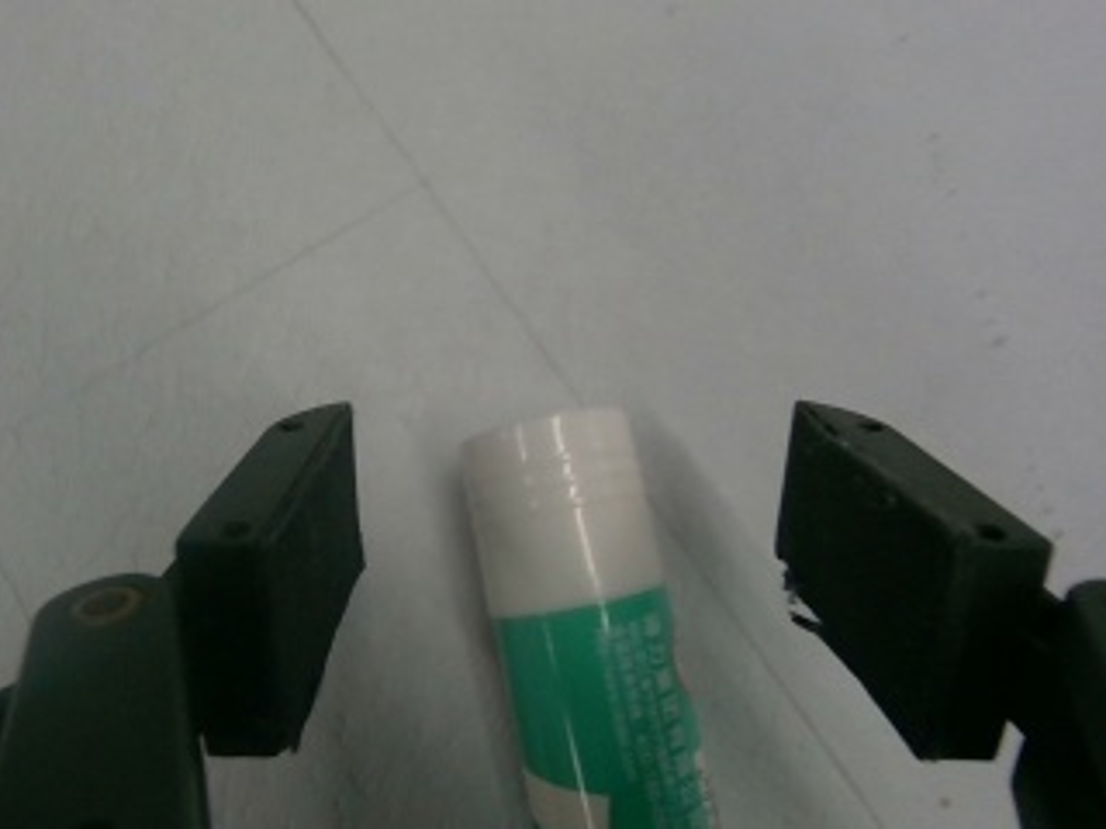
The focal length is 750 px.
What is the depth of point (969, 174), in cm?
14.2
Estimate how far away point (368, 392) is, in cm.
12.8
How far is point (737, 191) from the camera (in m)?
0.139
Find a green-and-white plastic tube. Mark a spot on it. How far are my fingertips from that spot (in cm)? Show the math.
Where the fingertips would meet: pixel (562, 457), depth ≈ 11.2 cm
Green-and-white plastic tube: pixel (551, 474), depth ≈ 10.2 cm
Forward = object depth - fingertip depth = 10.2 - 11.2 = -1.0 cm
Right of the fingertips ≈ -0.2 cm
Down from the fingertips ≈ 0.2 cm
Total distance = √(forward² + right² + down²) = √((-1.0)² + (-0.2)² + 0.2²) = 1.0 cm
